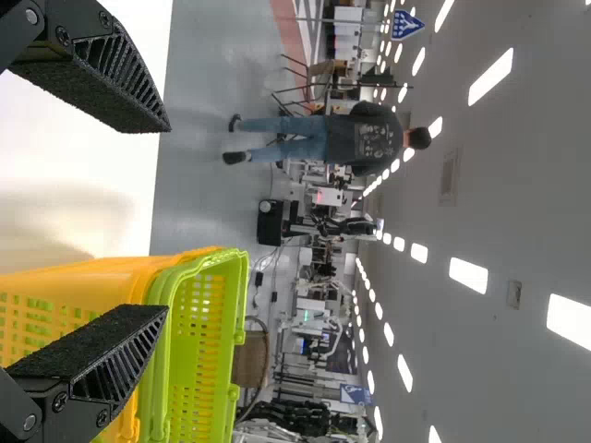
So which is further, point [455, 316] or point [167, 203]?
point [455, 316]
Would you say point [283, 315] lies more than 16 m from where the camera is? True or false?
False.
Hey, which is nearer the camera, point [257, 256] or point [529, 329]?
point [529, 329]
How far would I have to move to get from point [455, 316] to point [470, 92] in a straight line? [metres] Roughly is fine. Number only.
3.1
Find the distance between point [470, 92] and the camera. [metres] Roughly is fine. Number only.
5.0
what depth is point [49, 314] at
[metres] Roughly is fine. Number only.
0.3
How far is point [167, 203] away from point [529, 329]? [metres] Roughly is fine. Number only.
3.1
